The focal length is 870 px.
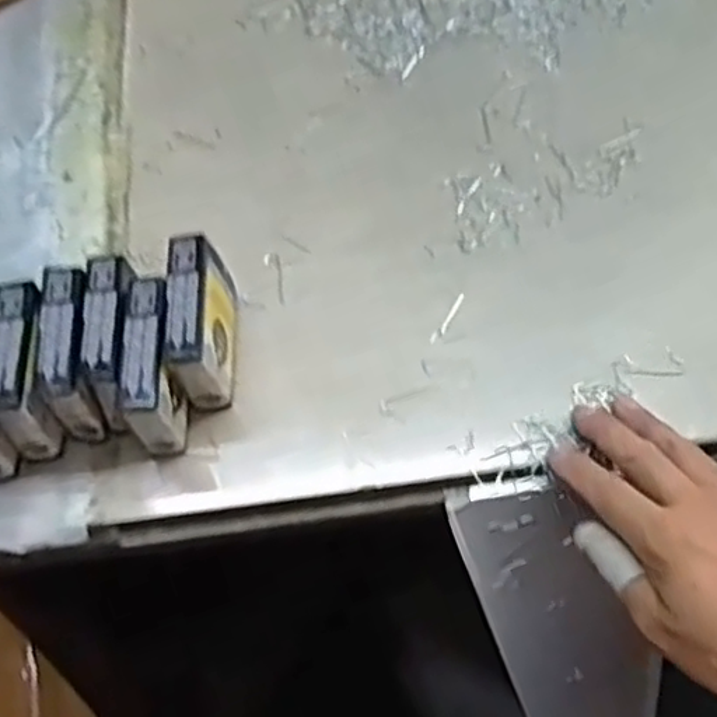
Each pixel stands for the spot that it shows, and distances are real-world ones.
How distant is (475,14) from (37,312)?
0.34 m

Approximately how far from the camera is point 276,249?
516mm

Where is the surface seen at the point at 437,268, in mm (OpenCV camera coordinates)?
(45, -50, 496)

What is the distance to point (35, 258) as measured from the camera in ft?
1.75

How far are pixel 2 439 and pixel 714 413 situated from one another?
0.35 meters

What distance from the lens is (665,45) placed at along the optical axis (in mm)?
560

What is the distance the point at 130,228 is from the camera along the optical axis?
0.54 m

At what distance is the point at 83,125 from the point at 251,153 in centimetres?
11.4

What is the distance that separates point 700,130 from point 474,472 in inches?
10.24

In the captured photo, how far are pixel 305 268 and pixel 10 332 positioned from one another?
15.7 cm

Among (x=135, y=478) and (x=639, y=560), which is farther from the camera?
(x=135, y=478)

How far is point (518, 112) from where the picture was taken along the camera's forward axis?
0.55 metres

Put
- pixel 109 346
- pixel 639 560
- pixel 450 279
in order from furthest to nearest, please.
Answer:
pixel 450 279 → pixel 109 346 → pixel 639 560

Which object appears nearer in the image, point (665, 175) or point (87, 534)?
point (87, 534)

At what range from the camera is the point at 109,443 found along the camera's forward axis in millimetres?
469

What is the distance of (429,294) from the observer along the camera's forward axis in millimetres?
488

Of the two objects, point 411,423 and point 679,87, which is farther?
point 679,87

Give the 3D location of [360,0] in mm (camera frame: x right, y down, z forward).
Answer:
(3, -239, 612)

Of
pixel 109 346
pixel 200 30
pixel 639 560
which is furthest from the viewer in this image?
pixel 200 30

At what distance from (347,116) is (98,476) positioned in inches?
10.41

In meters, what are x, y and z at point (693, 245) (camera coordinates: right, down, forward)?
(0.193, -0.065, 0.492)

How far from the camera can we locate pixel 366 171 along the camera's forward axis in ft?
1.75

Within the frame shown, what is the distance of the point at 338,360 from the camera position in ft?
1.56
